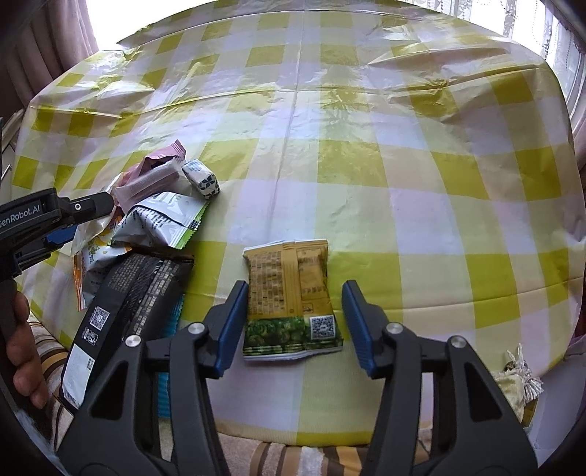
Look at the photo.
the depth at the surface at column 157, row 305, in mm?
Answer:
99 mm
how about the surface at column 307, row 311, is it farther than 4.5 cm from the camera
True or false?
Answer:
true
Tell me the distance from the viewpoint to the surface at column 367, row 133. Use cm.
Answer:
19.5 cm
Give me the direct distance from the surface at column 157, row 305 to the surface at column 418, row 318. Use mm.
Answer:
147 mm
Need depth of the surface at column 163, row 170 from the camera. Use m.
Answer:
0.150 m
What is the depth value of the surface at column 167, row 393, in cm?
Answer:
8.4 cm
